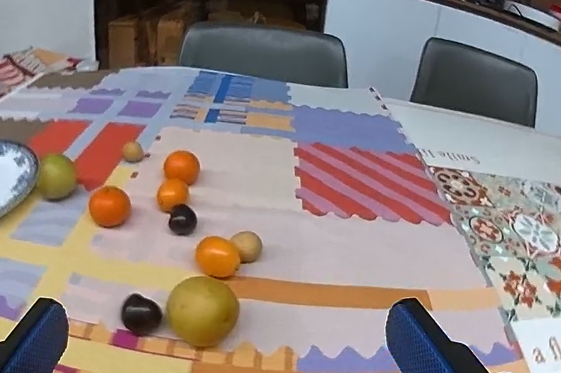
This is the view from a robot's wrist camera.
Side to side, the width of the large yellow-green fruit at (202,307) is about 4.7 cm.
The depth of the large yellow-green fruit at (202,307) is 23.7 cm.
